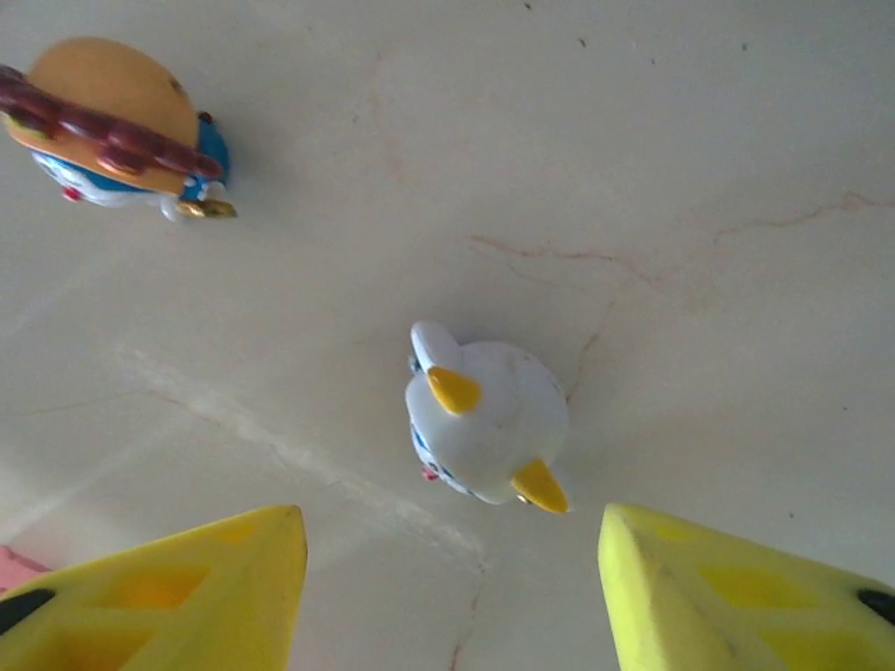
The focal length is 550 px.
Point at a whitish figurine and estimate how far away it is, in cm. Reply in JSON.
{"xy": [485, 406], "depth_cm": 11.3}
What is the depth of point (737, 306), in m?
0.12
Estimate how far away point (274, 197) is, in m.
0.13
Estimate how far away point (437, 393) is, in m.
0.11
